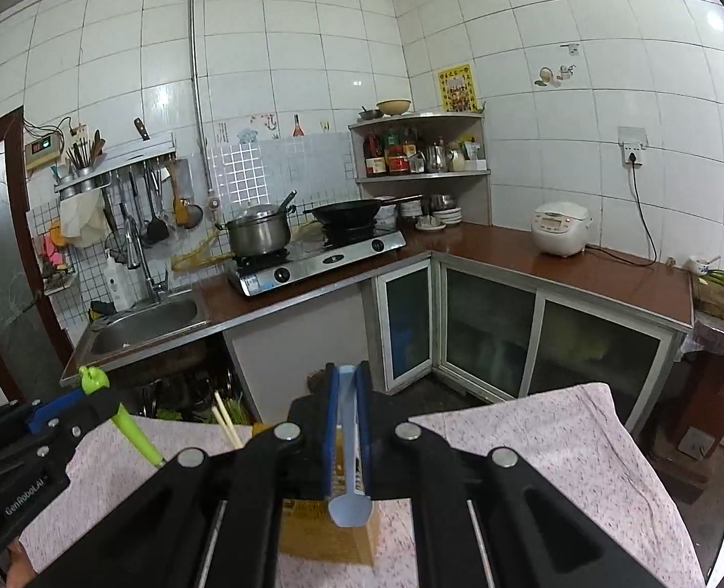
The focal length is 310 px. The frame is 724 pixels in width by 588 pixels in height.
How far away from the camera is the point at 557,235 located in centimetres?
101.7

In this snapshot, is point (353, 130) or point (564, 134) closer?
point (564, 134)

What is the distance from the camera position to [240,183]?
1347mm

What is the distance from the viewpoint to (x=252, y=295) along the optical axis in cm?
100.3

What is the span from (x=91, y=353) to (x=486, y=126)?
207.8cm

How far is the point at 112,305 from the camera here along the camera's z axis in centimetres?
107.7

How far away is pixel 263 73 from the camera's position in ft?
4.06

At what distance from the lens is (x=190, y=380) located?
4.026ft

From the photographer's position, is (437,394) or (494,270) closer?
(494,270)

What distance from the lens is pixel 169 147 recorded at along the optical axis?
3.425 ft

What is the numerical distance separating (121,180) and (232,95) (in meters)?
0.66

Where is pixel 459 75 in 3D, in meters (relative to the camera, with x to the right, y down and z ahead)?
(0.578, -1.247, 1.423)

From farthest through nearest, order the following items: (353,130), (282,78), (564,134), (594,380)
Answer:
(353,130), (282,78), (564,134), (594,380)

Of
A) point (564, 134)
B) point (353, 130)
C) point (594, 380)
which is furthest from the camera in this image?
point (353, 130)

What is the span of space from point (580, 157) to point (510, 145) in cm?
40.2

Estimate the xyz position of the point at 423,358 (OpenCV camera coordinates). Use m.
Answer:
(0.317, 0.330, 1.557)

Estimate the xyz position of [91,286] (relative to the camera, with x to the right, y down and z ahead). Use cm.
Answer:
(-124.0, -3.0, 104.3)

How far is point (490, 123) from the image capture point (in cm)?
141.6

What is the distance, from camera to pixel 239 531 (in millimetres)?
42

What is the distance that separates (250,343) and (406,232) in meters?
1.04

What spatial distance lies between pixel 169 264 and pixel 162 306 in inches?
9.16

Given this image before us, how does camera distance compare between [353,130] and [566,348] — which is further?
[353,130]

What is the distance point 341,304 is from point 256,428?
94.6 cm
